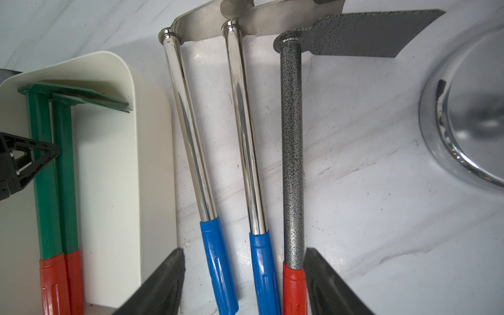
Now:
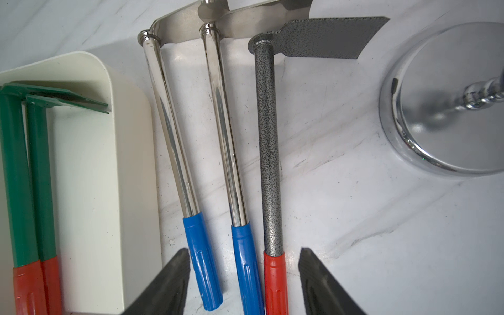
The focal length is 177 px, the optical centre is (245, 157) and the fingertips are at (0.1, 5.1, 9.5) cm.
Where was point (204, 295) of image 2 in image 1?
[220, 301]
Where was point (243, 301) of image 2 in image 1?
[260, 311]
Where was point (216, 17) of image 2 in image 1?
[240, 13]
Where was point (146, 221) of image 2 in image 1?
[164, 223]
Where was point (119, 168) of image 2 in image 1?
[139, 169]
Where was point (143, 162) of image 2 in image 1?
[162, 163]
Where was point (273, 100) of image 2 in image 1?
[299, 103]
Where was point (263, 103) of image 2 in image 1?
[288, 106]
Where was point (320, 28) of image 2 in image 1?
[357, 24]
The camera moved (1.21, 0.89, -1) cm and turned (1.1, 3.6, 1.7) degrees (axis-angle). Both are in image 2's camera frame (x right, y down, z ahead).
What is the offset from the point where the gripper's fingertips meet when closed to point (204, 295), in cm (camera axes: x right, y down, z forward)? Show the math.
In image 1: (220, 301)
Lens distortion: small
Corrected for the turn = (220, 301) rotated by (-1.1, -3.6, -1.7) degrees = (213, 309)
Disparity in y = 309 - 295 = 14 px
Pixels from centre = 309 - 157 = 152 px
Depth = (focal length * move down - pixels from centre * move ahead) / disparity = (177 * 0.89 - 152 * (-1)) / 14 = (157.53 - (-152)) / 14 = 309.53 / 14 = 22.1 cm
Right of the camera ~ -5.0 cm
Down from the camera ~ 16.1 cm
Offset = (right, down, depth) - fingertips = (-5.0, 16.1, 22.1) - (0.1, 5.1, 9.5) = (-5.1, 11.0, 12.6) cm
Would closing now pinch that exact spot? no
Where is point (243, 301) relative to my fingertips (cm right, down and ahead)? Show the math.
In image 1: (260, 311)
Lens distortion: small
Corrected for the turn = (260, 311) rotated by (-1.1, -3.6, -1.7) degrees = (254, 316)
Disparity in y = 316 - 301 = 15 px
Pixels from centre = 316 - 157 = 159 px
Depth = (focal length * move down - pixels from centre * move ahead) / disparity = (177 * 0.89 - 159 * (-1)) / 15 = (157.53 - (-159)) / 15 = 316.53 / 15 = 21.1 cm
Right of the camera ~ -0.2 cm
Down from the camera ~ 16.1 cm
Offset = (right, down, depth) - fingertips = (-0.2, 16.1, 21.1) - (0.1, 5.1, 9.5) = (-0.3, 11.0, 11.6) cm
Would closing now pinch that exact spot? no
